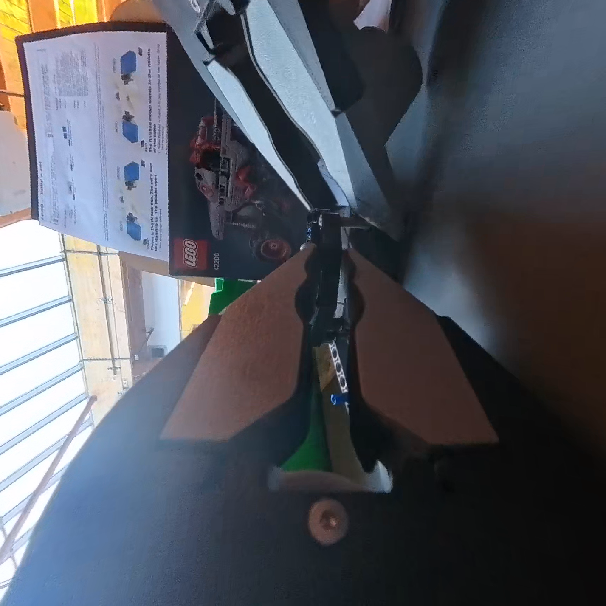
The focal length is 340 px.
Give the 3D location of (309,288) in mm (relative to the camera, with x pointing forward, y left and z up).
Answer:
(113, -3, 5)

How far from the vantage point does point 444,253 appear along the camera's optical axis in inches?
4.75

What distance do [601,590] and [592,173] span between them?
0.073 m

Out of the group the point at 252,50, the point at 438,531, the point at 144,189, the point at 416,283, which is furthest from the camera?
the point at 144,189

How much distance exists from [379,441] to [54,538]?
0.055m

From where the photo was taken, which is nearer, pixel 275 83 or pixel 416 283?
pixel 275 83

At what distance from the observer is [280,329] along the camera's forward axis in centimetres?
9.2

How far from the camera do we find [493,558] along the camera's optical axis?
0.152 feet

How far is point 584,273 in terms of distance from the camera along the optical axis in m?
0.068

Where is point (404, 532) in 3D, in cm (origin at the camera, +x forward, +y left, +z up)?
(5.0, -1.5, -3.2)

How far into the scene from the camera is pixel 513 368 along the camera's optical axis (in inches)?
3.46

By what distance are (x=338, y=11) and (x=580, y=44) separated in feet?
0.259

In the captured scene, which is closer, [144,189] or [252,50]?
[252,50]

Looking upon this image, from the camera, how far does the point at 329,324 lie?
0.149 m

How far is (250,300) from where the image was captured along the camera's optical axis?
0.337 ft

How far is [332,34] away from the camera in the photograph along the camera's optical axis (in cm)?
9.6

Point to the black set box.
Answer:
[232,184]

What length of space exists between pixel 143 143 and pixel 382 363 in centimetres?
50.0

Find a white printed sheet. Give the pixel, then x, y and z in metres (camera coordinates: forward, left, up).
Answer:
[95, 140], at (0.498, 0.290, 0.232)
